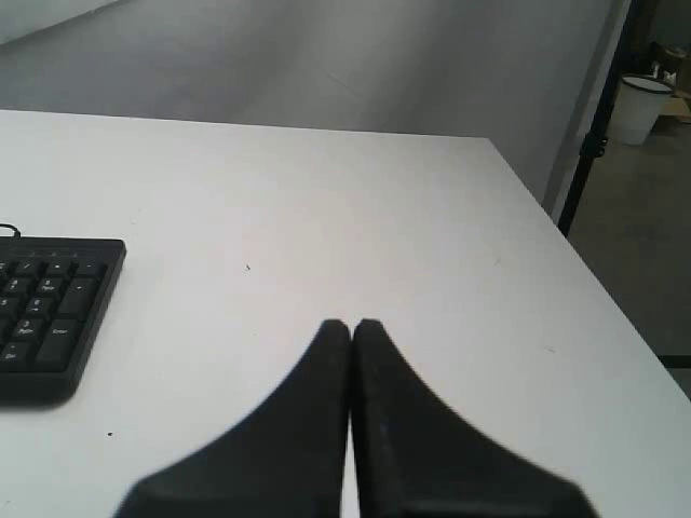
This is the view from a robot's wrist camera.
Between the white bucket seen at column 647, row 101 and the black stand pole seen at column 595, row 118, which is further from where the shot was taken? Use a full sentence. Of the two, the black stand pole seen at column 595, row 118 and the white bucket seen at column 647, row 101, the farther is the white bucket.
Need the camera-distance difference: point column 672, row 130 minus point column 186, row 329. I need it in mm. No need to be exact. Use a full sentence. The depth of point column 672, row 130 exceeds that of point column 186, row 329 by 2576 mm.
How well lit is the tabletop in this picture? The tabletop is brightly and fairly evenly lit.
is point column 95, row 449 more distant from the lens than point column 220, row 348
True or false? False
Measure how much further back point column 627, row 181 is relative to point column 406, row 449. I need it in mm. No need to be exact. Use a full sentence. The offset in depth of point column 627, row 181 relative to point column 406, row 449 is 2328 mm.
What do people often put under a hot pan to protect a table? a trivet
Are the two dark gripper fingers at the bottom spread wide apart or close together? close together
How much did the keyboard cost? can't tell from the photo
